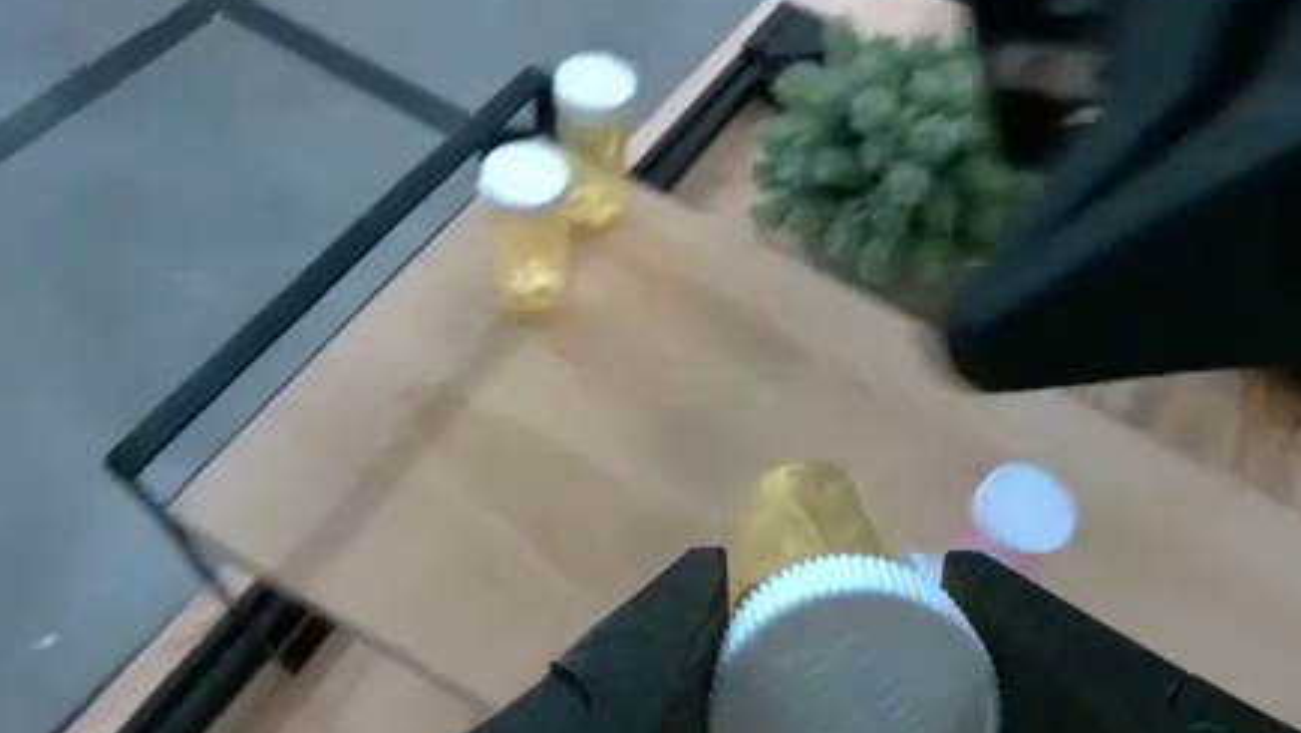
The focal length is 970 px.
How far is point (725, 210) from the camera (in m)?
0.567
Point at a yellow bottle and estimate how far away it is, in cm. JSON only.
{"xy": [593, 82], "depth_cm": 31.7}
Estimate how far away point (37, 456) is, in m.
1.292
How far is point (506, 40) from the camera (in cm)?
182.6
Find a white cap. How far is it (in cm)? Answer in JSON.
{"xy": [853, 695], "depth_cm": 8.3}
